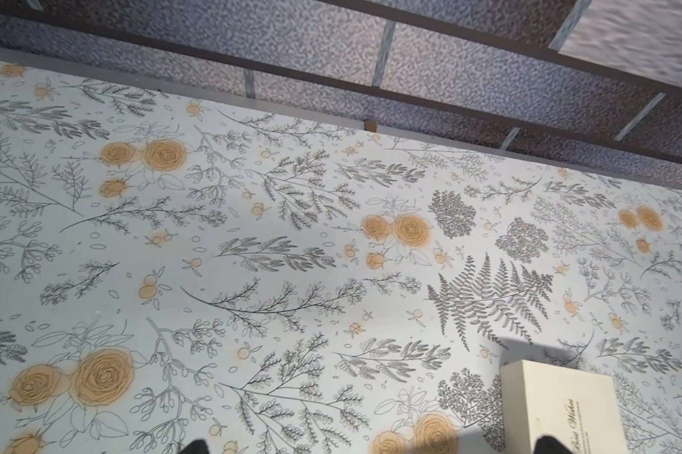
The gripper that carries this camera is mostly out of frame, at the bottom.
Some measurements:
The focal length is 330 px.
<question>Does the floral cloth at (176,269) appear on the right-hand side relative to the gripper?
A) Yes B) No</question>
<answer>B) No</answer>
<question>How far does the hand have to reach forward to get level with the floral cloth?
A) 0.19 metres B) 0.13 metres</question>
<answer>A) 0.19 metres</answer>
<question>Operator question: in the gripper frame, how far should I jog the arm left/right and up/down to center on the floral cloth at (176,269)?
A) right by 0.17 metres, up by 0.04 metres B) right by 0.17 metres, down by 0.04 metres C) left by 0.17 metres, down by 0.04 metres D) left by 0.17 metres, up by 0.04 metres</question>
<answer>C) left by 0.17 metres, down by 0.04 metres</answer>
